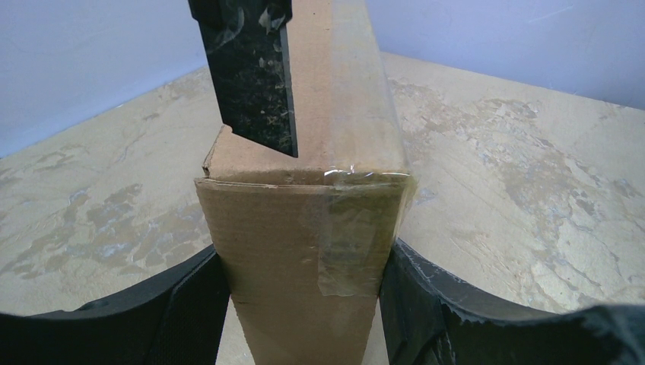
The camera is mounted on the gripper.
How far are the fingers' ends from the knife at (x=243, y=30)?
About 3.8 in
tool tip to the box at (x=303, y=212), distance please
About 2.1 in
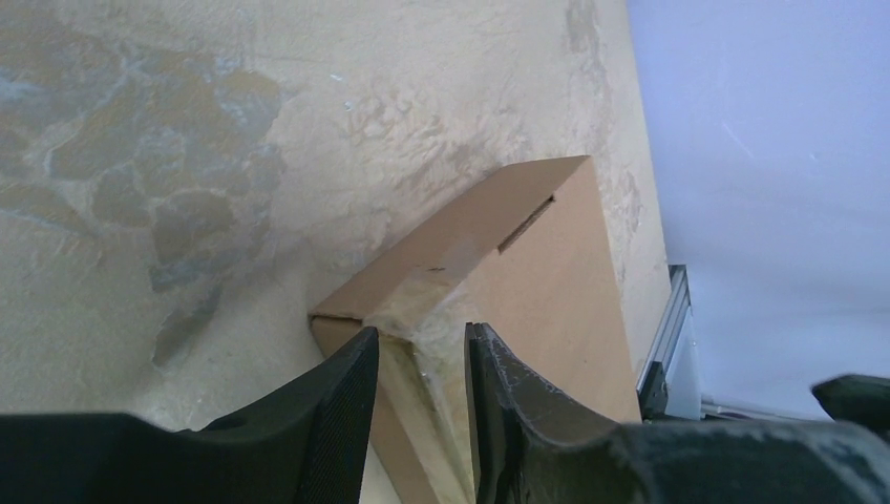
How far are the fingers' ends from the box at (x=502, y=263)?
About 2.3 in
